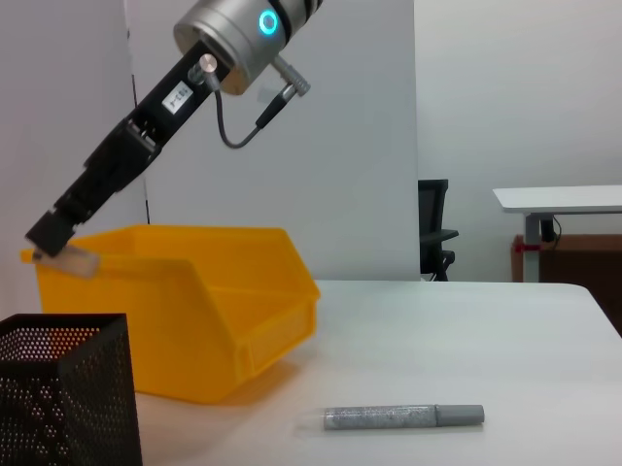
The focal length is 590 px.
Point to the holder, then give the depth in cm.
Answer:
(62,388), 28.0 cm

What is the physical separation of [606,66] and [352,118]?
81.79 inches

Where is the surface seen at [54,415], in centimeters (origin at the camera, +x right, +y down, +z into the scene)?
(-11.8, 8.5, 28.3)

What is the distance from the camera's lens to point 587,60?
8.013ft

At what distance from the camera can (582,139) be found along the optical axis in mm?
2505

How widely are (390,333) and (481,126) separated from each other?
2149mm

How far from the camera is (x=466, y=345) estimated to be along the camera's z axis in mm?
561

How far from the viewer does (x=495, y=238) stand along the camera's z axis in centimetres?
265.0

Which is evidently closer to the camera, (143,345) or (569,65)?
(143,345)

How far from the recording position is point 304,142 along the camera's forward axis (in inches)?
32.35

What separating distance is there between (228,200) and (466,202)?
196.5 cm

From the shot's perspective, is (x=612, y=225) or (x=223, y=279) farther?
(x=612, y=225)

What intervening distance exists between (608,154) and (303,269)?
236.7 cm

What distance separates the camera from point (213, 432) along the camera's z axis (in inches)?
16.72

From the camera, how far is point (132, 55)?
2.773 feet

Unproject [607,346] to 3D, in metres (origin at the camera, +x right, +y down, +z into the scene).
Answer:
(0.275, 0.100, 0.542)

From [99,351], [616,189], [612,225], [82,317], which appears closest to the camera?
[99,351]

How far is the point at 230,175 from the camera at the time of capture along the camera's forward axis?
85.4 centimetres

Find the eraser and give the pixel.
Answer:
[68,259]
